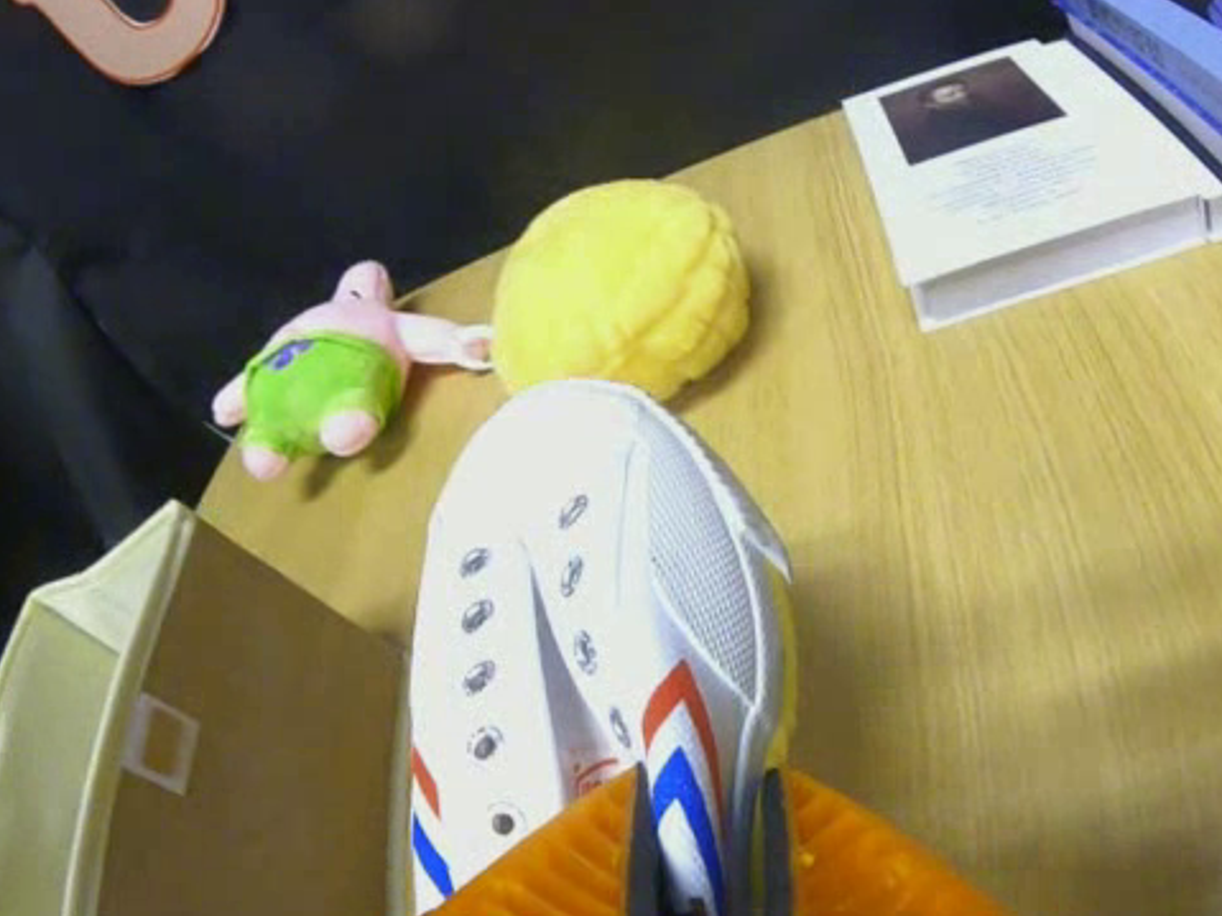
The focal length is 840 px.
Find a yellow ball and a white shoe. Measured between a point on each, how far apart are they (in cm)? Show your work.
Yellow ball: at (618, 307), depth ≈ 41.6 cm
White shoe: at (605, 583), depth ≈ 15.5 cm
Difference in the image plane ≈ 11.0 cm
Depth difference = 41.6 - 15.5 = 26.1 cm
Total distance = √(difference in the image plane² + depth difference²) = √(11.0² + 26.1²) = 28.3 cm
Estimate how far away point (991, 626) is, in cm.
30.0
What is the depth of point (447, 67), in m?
0.718
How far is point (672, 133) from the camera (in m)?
0.763
